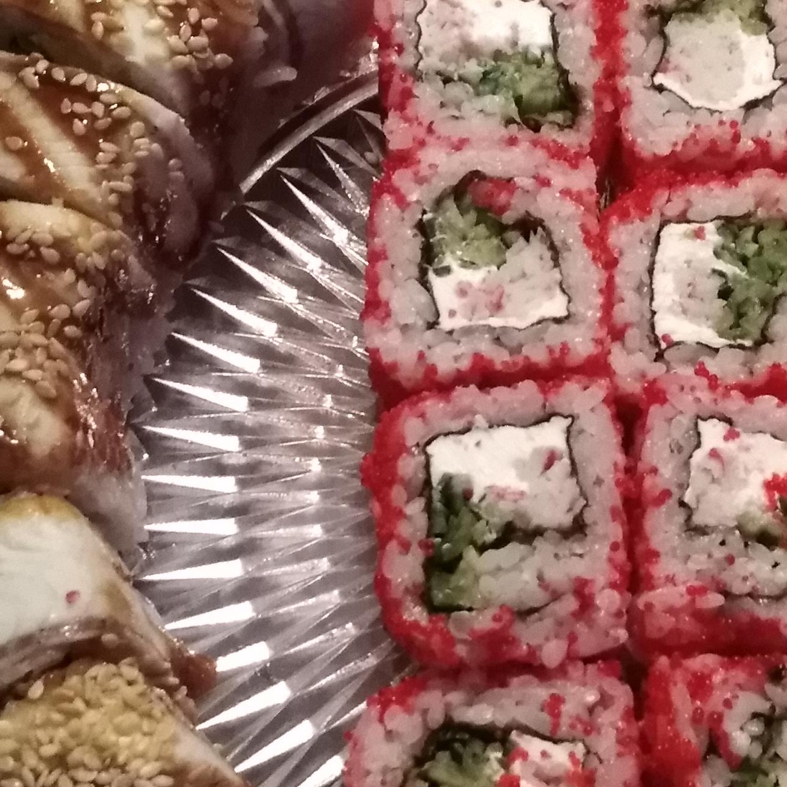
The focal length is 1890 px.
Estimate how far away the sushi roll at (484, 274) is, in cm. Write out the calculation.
Edge pixels: (479, 145), (479, 383)
Physical size ≈ 3.7 cm
Apparent size = 383 - 145 = 238 px
Depth = focal length * physical size / apparent size = 1890 * 3.7 / 238 = 29.4 cm
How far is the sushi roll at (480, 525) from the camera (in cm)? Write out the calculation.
Edge pixels: (494, 387), (494, 666)
Physical size ≈ 4.0 cm
Apparent size = 666 - 387 = 279 px
Depth = focal length * physical size / apparent size = 1890 * 4.0 / 279 = 27.1 cm
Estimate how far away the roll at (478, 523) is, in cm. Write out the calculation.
Edge pixels: (495, 386), (495, 666)
Physical size ≈ 4.1 cm
Apparent size = 666 - 386 = 280 px
Depth = focal length * physical size / apparent size = 1890 * 4.1 / 280 = 27.7 cm
